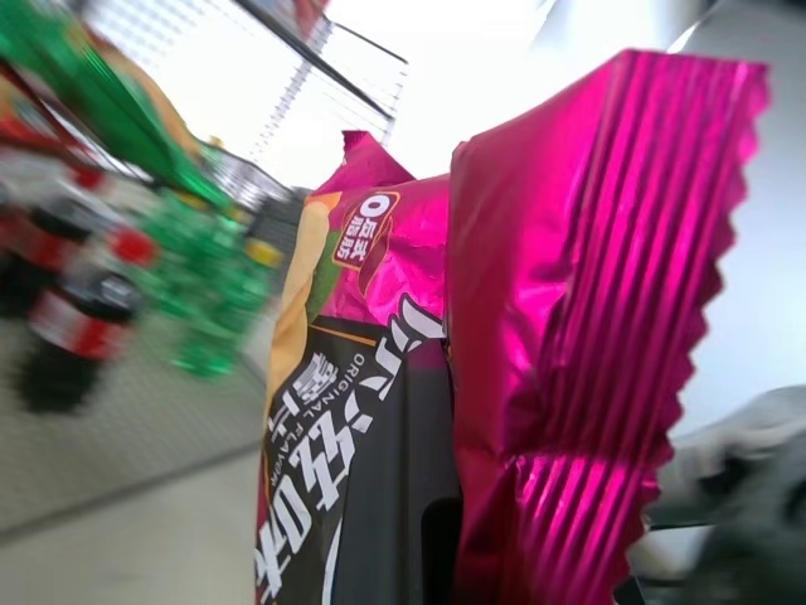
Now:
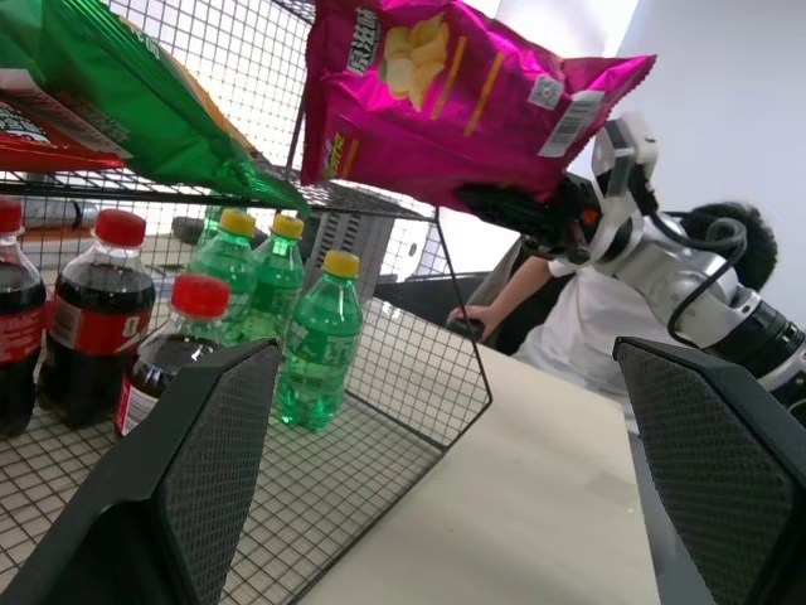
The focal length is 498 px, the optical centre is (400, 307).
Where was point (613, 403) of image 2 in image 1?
hidden
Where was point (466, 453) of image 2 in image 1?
hidden
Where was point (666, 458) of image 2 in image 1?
on the gripper
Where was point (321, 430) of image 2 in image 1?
[214, 381]
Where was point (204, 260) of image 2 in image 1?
[156, 219]
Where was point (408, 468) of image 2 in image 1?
hidden
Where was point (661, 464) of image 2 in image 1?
on the gripper
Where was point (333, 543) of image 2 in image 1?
[188, 461]
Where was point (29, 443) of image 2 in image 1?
out of view
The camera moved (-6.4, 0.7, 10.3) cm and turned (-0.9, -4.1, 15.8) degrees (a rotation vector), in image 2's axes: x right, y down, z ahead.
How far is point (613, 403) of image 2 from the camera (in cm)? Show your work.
Match in image 1: hidden, so can't triangulate
Depth: about 75.3 cm
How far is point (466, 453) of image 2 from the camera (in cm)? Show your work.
Match in image 1: hidden, so can't triangulate
Depth: about 47.5 cm
